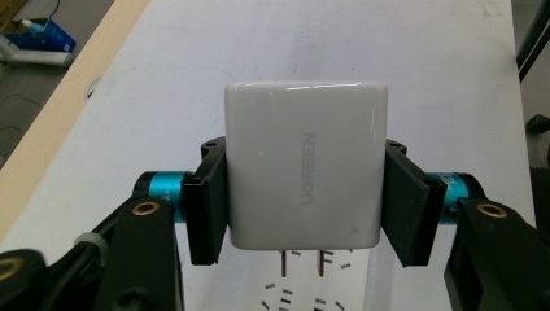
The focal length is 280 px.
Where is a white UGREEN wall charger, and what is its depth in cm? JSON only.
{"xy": [306, 126], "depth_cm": 8.4}
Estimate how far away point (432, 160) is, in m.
0.270
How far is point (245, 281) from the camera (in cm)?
24.8
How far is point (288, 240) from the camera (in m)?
0.092
